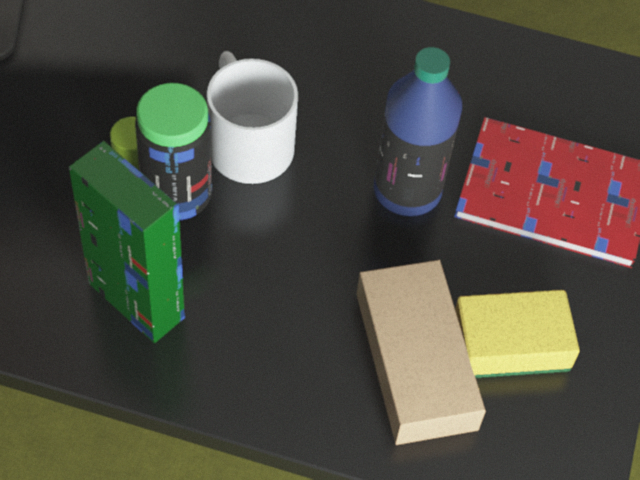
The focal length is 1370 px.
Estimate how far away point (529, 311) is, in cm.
125.1
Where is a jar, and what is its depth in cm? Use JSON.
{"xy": [176, 145], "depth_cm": 122.3}
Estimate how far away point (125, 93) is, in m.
1.406
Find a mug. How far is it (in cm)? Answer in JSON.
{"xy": [251, 106], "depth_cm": 138.6}
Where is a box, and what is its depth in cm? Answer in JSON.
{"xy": [129, 240], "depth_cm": 113.0}
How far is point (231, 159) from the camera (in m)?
1.329
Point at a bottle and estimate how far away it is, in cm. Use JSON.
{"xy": [418, 136], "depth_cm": 123.6}
